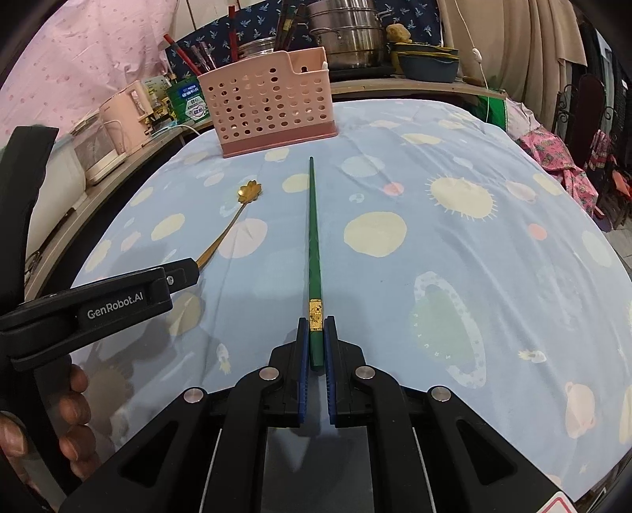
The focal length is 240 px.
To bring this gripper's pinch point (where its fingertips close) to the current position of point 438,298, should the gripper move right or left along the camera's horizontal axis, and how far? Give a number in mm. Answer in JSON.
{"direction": "right", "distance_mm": 68}

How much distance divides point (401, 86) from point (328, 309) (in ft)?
2.401

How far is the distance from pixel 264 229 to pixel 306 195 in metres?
0.054

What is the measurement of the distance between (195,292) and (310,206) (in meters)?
0.114

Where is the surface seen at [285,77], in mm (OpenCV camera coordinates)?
(-43, -253, 255)

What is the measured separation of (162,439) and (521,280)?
0.197m

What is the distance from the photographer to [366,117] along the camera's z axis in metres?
0.366

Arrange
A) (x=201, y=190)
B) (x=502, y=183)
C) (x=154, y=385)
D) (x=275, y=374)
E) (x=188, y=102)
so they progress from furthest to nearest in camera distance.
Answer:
1. (x=188, y=102)
2. (x=201, y=190)
3. (x=502, y=183)
4. (x=154, y=385)
5. (x=275, y=374)

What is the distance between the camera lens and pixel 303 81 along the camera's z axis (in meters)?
0.265

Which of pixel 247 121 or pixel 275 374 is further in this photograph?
pixel 247 121

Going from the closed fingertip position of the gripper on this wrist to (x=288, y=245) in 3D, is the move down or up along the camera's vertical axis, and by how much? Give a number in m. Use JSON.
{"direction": "up", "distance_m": 0.051}

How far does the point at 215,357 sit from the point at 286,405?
82mm

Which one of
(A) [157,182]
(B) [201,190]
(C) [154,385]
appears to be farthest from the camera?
(A) [157,182]

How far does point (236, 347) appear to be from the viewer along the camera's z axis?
0.130 metres

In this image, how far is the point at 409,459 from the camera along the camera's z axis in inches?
1.56

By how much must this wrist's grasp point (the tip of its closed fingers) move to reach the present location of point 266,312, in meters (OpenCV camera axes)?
(-0.032, -0.008, 0.014)

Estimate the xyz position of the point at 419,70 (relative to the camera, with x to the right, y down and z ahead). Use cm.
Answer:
(34.2, -65.4, 57.1)

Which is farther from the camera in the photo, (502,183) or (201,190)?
(201,190)

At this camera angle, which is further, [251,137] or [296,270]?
[251,137]

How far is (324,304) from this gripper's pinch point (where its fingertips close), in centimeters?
1.8

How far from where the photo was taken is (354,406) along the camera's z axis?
64 millimetres

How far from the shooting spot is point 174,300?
163 millimetres

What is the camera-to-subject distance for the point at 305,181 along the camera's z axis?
0.238 meters

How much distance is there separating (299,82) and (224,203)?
0.651ft

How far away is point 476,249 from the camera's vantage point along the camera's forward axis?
0.474 ft

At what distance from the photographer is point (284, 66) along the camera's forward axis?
9.56 inches

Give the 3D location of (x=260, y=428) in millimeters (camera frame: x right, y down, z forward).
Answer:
(-15, 42, 52)
